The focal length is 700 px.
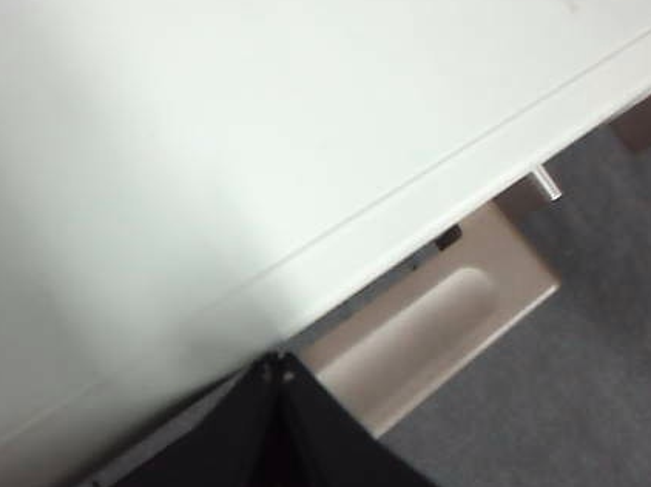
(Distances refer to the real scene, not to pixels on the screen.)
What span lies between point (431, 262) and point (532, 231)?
279 millimetres

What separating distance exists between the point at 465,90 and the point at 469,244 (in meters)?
0.036

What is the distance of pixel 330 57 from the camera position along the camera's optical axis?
152mm

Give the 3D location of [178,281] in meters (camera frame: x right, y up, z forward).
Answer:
(-0.028, -0.007, 0.130)

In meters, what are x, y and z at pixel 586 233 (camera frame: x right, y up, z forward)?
(0.158, 0.006, 0.438)

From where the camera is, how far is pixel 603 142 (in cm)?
46.8

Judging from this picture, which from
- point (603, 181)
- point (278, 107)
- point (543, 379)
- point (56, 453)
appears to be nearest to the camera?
point (56, 453)

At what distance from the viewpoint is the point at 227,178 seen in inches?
5.45

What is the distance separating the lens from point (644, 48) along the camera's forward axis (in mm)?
186

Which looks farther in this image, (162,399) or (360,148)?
(360,148)

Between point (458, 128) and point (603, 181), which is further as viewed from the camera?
point (603, 181)

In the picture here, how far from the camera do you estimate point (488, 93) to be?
16.4 cm

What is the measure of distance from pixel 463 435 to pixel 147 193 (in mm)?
279

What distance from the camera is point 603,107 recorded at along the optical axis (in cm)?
17.4

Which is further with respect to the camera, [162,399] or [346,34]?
[346,34]

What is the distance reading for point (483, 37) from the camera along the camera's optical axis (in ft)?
0.550

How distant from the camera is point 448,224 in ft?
0.503

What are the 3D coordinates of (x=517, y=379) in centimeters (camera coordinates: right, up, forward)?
(10.3, -7.4, 38.9)

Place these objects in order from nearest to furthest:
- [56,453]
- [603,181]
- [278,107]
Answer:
[56,453] → [278,107] → [603,181]

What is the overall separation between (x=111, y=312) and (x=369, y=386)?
5.6cm

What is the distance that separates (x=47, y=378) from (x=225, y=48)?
7.4 cm

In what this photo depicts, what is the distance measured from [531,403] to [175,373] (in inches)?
11.87

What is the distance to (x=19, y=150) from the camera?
127mm
